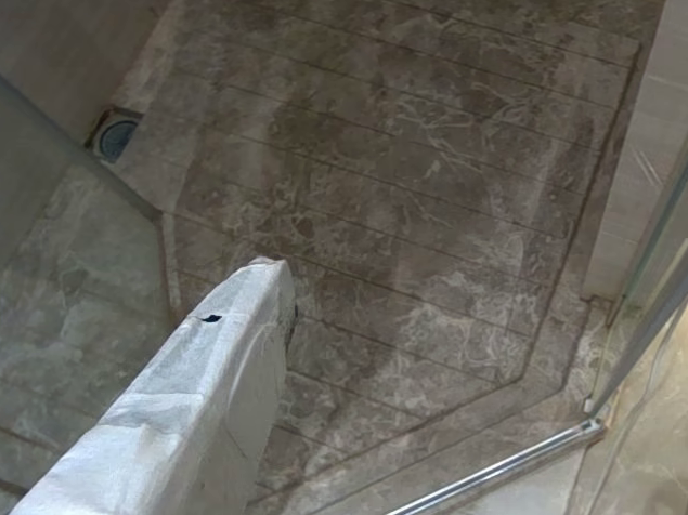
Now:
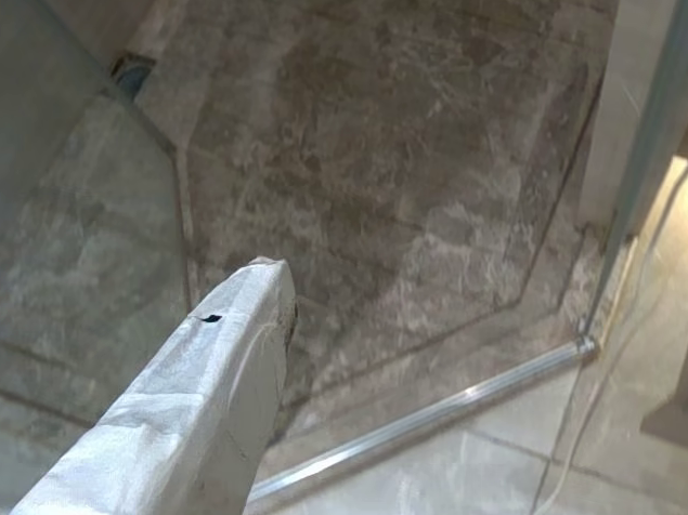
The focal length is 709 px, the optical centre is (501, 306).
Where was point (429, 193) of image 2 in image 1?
[427, 260]
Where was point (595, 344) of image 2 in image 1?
[602, 426]
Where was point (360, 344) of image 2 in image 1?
[355, 424]
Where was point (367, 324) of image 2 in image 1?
[363, 402]
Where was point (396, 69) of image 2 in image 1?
[393, 125]
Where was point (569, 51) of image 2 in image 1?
[575, 105]
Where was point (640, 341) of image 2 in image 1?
[648, 419]
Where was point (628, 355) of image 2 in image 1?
[636, 435]
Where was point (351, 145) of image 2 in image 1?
[346, 207]
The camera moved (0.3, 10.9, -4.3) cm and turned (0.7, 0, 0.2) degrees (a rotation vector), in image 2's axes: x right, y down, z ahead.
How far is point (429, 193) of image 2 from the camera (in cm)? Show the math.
Match in image 1: (427, 260)
Lens distortion: small
Corrected for the turn = (427, 260) rotated by (-0.7, 0, -0.2) degrees = (427, 269)
Shift in y = 269 - 193 = 76 px
Pixels from centre = 269 - 306 = -37 px
Depth = (focal length * move down - pixels from centre * move ahead) / shift = (709 * 10.9 - (-37) * (-4.3)) / 76 = (7728.1 - 159.1) / 76 = 7569 / 76 = 99.6 cm
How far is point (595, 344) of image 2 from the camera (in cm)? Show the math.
Match in image 1: (602, 426)
Lens distortion: small
Corrected for the turn = (602, 426) rotated by (-0.7, 0, -0.2) degrees = (603, 435)
Shift in y = 435 - 344 = 91 px
Pixels from centre = 435 - 306 = 129 px
Depth = (focal length * move down - pixels from centre * move ahead) / shift = (709 * 10.9 - 129 * (-4.3)) / 91 = (7728.1 - (-554.7)) / 91 = 8282.8 / 91 = 91.0 cm
